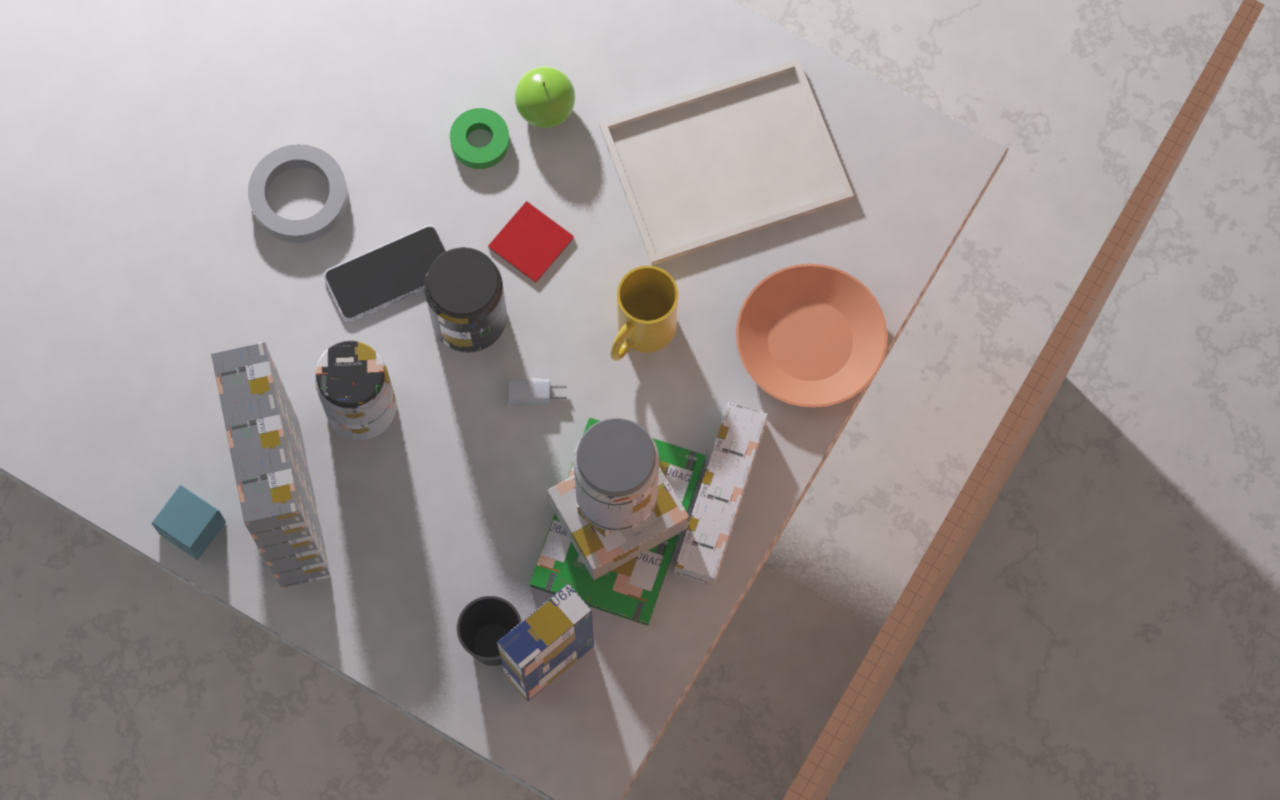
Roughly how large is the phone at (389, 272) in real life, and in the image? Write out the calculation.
True size ≈ 14.2 cm
Edge pixels: (333, 298), (446, 248)
Apparent size = sqrt((446 - 333)^2 + (298 - 248)^2) = 124 px
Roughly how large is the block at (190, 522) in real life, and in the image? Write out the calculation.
True size ≈ 6.5 cm
Edge pixels: (165, 504), (212, 539)
Apparent size = sqrt((212 - 165)^2 + (539 - 504)^2) = 59 px
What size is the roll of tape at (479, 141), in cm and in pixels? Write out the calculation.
True size ≈ 7.4 cm
Edge pixels: (479, 108), (479, 168)
Apparent size = 168 - 108 = 60 px
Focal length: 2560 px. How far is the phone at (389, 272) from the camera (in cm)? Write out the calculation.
Distance = focal length * true size / apparent size = 2560 * 14.2 / 124 = 293.2 cm
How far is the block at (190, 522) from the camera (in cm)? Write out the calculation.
Distance = focal length * true size / apparent size = 2560 * 6.5 / 59 = 282.0 cm
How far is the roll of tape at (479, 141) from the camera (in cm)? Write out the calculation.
Distance = focal length * true size / apparent size = 2560 * 7.4 / 60 = 315.7 cm
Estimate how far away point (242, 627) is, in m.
3.48
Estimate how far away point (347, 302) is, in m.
2.95
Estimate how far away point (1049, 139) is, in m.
3.69
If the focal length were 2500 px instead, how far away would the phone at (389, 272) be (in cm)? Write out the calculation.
Distance = focal length * true size / apparent size = 2500 * 14.2 / 124 = 286.3 cm
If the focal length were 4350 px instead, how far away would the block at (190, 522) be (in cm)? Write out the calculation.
Distance = focal length * true size / apparent size = 4350 * 6.5 / 59 = 479.2 cm
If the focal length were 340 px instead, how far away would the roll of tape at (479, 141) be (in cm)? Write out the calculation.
Distance = focal length * true size / apparent size = 340 * 7.4 / 60 = 41.9 cm
